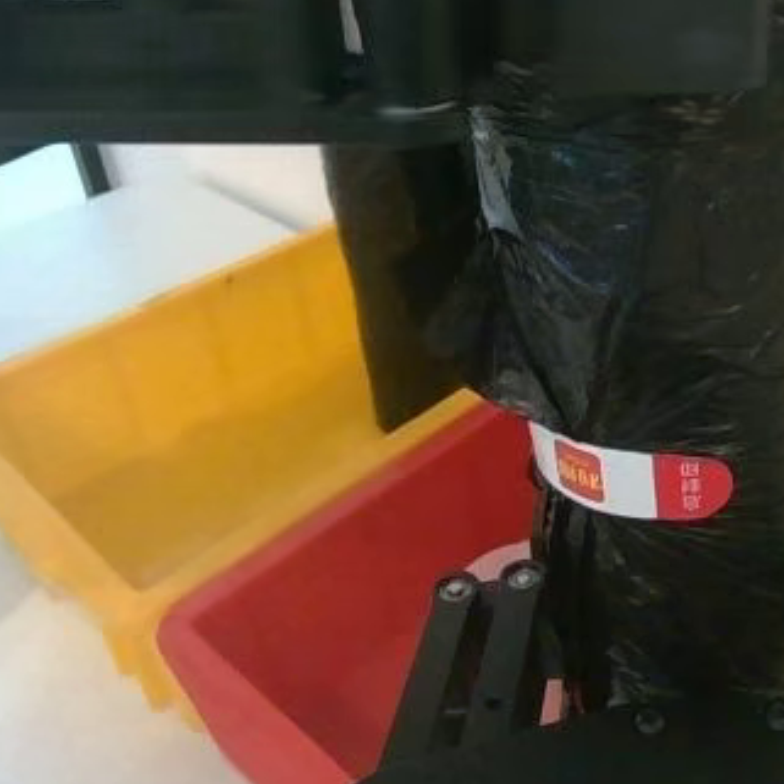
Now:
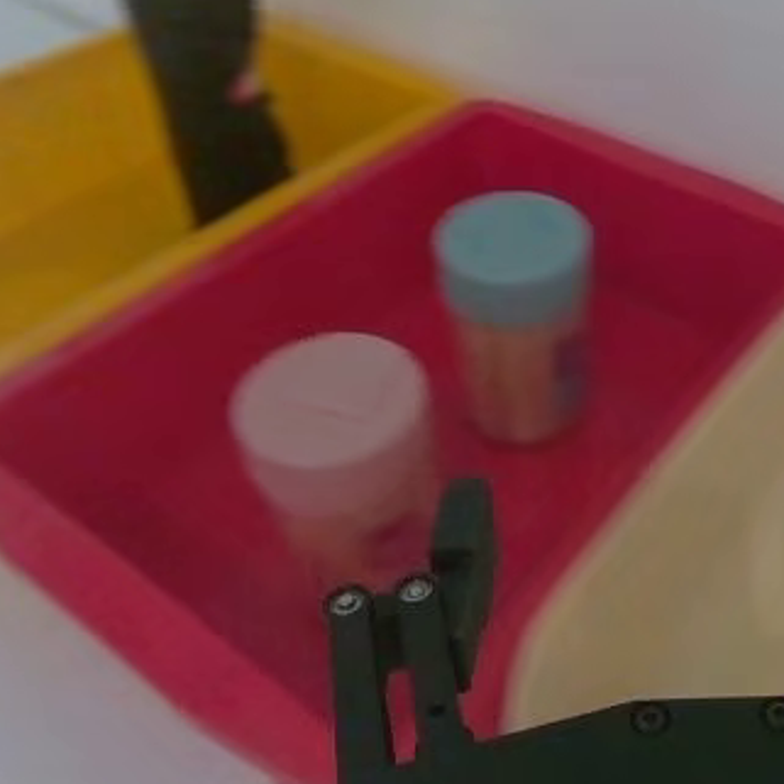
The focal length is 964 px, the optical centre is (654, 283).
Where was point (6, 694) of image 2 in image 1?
out of view
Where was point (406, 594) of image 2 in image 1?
on the gripper
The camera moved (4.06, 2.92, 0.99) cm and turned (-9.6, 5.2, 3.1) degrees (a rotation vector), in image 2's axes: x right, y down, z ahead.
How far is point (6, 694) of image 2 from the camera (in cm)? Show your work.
In image 1: out of view, so can't triangulate
Depth ≈ 28.1 cm
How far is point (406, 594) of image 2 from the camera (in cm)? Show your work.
In image 1: it moves with the camera, so can't triangulate
Depth ≈ 14.6 cm
